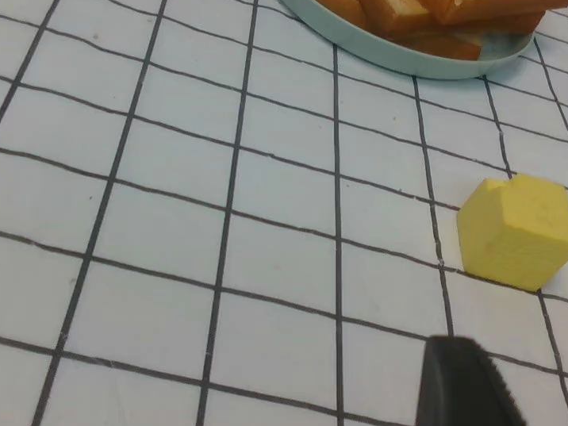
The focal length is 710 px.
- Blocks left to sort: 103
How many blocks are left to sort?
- There are 103 blocks left to sort.
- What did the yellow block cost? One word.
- Unknown
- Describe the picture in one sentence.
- A yellow block sits on a white surface with a dark grid, near a pale dish holding orange pieces, with a dark gripper part at the bottom edge.
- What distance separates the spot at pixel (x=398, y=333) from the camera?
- 27.4 cm
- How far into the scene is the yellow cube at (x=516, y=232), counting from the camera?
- 29.1 cm
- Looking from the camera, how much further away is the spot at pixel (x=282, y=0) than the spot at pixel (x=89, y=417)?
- 19.8 cm
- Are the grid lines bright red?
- No, the grid lines are dark, not bright red.
